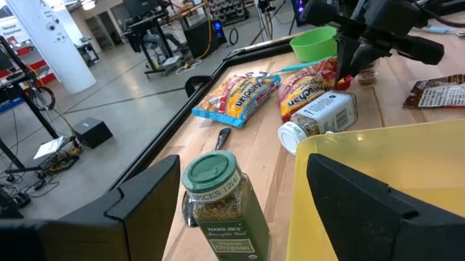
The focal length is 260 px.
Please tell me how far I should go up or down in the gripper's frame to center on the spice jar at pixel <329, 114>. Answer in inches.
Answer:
Move 2 inches down.
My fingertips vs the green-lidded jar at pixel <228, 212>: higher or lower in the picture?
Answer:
The fingertips are higher in the picture.
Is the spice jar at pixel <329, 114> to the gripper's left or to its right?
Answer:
Right!
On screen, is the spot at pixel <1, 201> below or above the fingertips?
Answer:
In the photo, the spot at pixel <1, 201> is below the fingertips.
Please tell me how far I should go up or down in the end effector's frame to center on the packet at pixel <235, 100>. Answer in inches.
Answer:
Move the gripper 3 inches down.
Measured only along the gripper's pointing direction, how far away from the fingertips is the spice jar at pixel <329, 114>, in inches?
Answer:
It's 8 inches.
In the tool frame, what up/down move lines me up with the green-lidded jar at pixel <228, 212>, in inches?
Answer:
The gripper should go 3 inches down.
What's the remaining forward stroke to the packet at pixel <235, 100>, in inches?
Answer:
14 inches.
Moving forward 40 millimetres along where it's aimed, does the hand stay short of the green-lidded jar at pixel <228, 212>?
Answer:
Yes
